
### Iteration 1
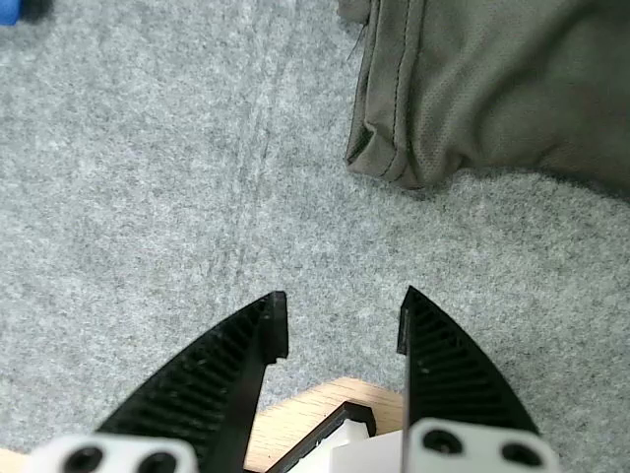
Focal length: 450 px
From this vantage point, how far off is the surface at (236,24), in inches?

Around 7.0 inches.

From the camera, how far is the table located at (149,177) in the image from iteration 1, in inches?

Around 7.7 inches.


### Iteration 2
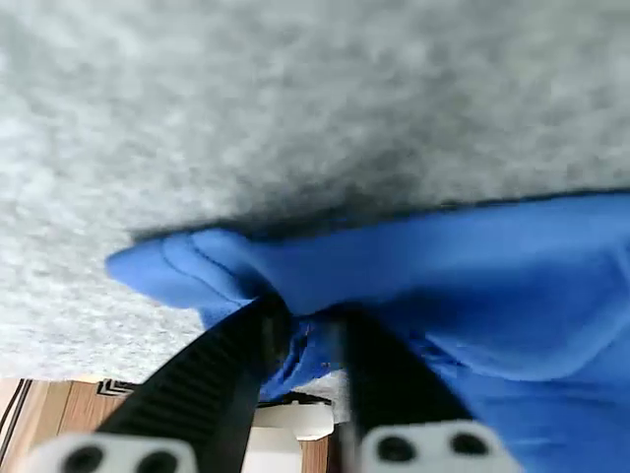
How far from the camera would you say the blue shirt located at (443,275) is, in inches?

Around 3.3 inches.

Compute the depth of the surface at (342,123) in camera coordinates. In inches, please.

Around 2.0 inches.

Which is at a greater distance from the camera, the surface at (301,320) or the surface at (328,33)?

The surface at (301,320).

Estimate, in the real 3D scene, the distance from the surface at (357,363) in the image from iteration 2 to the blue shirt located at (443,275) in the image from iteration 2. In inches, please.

Around 1.1 inches.

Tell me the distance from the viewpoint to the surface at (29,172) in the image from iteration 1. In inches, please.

Around 7.9 inches.

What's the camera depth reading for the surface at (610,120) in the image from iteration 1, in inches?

Around 6.4 inches.

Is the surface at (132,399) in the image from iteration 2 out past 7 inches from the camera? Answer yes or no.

No.

